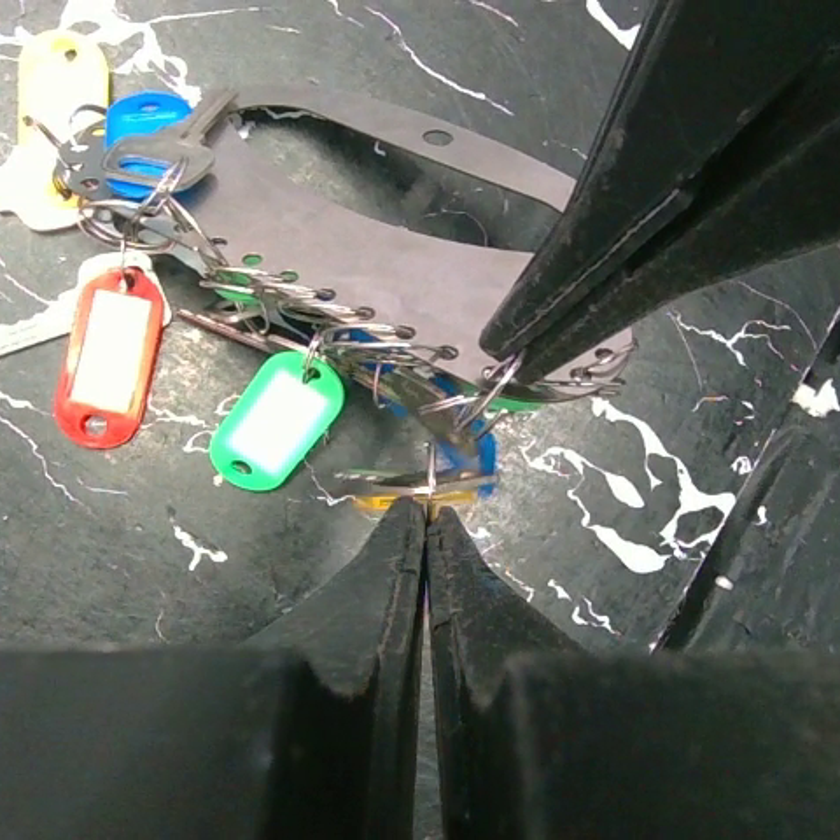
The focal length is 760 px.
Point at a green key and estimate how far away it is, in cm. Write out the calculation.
Pixel: (287, 406)
Edge pixels: (240, 396), (310, 446)
Size in pixels = √((310 − 240)² + (446 − 396)²) = 86 px
True size ≈ 2.2 cm
Distance from the camera = focal length × true size ÷ size in pixels = 760 × 2.2 ÷ 86 = 19.4 cm
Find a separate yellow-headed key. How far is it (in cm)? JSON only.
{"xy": [60, 62], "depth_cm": 20.6}
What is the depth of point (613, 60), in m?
0.244
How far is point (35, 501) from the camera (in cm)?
19.7
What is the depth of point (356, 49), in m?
0.225
